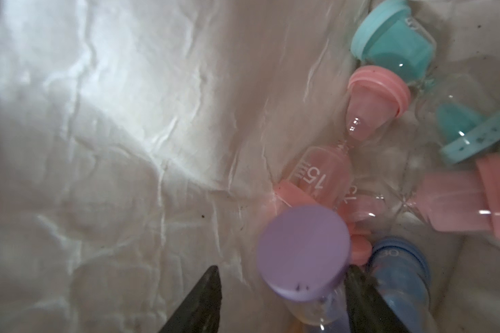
### If the end effector wanted to touch the teal hourglass, how should it shift along each of its own axes, in centimeters?
7.6 centimeters right, 8.0 centimeters up, 10.5 centimeters forward

